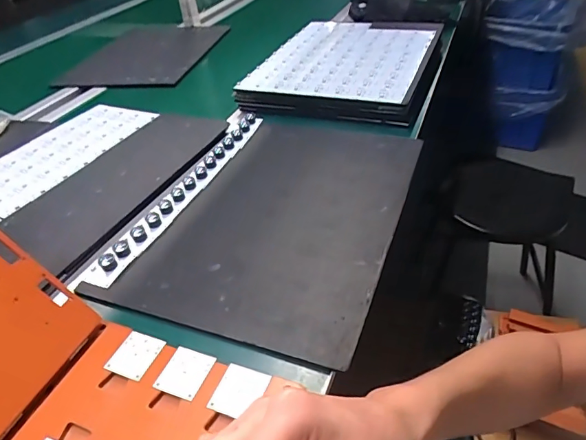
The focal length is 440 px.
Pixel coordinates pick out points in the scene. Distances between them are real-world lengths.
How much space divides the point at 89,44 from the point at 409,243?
142.1cm

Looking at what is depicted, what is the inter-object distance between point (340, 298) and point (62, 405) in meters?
0.30

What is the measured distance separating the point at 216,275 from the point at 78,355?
17.9cm

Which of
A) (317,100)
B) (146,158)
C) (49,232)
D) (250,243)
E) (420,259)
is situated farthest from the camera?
(420,259)

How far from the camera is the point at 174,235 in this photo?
0.61 metres

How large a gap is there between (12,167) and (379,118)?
67.6cm

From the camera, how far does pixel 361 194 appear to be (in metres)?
0.68

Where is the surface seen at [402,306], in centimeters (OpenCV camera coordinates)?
(26.3, 20.9, 105.7)

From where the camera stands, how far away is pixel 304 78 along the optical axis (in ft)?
3.05

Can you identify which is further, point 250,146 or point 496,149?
point 496,149

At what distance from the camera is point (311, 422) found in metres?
0.22

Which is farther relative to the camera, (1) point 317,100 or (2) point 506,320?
(2) point 506,320

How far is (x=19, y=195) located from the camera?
2.361 feet

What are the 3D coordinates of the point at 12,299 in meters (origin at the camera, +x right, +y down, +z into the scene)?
(-0.265, 0.075, 0.417)

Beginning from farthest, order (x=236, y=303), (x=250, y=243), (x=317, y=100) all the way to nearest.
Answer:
(x=317, y=100), (x=250, y=243), (x=236, y=303)

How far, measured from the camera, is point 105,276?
0.58 m

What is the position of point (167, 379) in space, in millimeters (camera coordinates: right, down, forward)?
(-120, 153, 421)

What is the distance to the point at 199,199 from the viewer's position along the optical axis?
2.223 feet

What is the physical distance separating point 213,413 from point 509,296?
54.52 inches

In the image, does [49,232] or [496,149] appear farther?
[496,149]

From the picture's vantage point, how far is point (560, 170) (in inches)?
90.68

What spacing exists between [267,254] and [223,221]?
0.09 m

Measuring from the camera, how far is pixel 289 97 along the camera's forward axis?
2.900 feet
